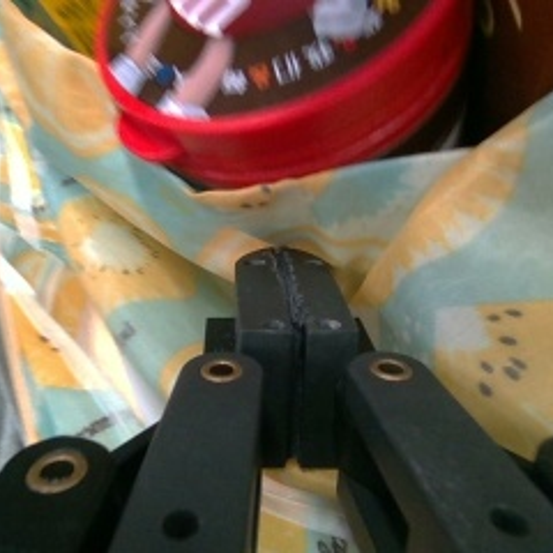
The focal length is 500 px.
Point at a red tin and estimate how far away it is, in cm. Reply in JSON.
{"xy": [319, 97], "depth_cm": 6.8}
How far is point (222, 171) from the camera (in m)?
0.082
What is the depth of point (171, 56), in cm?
7.9
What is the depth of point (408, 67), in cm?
7.0
